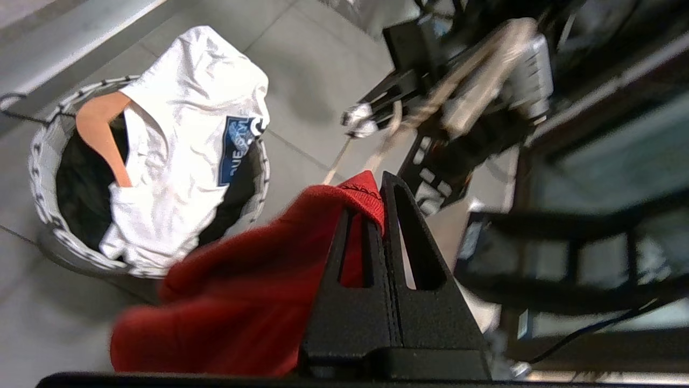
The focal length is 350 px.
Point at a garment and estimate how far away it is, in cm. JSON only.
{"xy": [197, 117], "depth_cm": 64.5}
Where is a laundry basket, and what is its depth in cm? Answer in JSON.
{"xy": [65, 249], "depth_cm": 48.5}
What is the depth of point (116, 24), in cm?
92.0
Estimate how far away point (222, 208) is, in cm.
66.4
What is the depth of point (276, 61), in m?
1.31
